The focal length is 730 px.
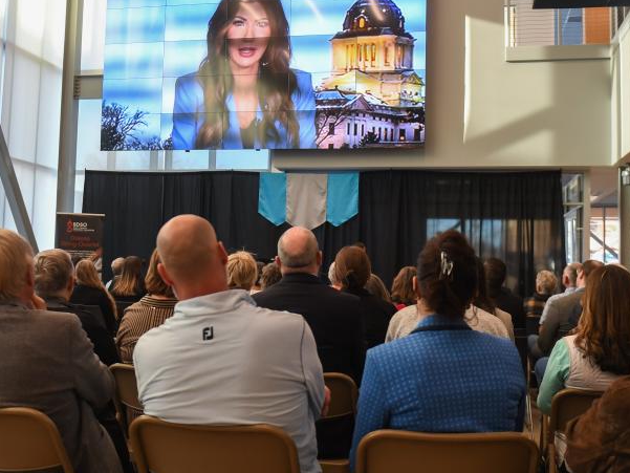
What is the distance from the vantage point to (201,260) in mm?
2051

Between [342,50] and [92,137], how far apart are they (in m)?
4.38

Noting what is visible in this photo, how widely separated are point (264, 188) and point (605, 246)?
29.7 feet

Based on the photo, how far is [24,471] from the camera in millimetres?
2046

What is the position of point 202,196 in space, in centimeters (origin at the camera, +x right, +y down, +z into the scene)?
(-168, -59, 1087)

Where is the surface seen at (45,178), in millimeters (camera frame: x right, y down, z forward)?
(-4258, -909, 11343)

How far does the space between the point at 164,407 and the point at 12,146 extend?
31.3ft

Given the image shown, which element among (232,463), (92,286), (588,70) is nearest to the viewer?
(232,463)

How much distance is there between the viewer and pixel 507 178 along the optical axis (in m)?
10.3

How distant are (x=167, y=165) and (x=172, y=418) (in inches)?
375

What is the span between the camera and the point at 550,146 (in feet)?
32.3

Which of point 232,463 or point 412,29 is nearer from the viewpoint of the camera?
point 232,463

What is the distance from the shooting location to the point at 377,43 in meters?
9.91

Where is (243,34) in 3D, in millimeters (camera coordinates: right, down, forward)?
(-1006, -2852, 10229)

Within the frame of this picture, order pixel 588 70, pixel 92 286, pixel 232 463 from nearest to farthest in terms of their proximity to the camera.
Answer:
1. pixel 232 463
2. pixel 92 286
3. pixel 588 70

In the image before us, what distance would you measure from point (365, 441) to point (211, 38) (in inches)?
365

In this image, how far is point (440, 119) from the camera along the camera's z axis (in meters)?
10.1

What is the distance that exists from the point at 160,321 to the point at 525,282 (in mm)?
7589

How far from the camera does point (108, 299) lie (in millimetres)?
4521

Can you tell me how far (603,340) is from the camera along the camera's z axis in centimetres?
280

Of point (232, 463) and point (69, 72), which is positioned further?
point (69, 72)

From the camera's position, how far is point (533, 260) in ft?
33.3
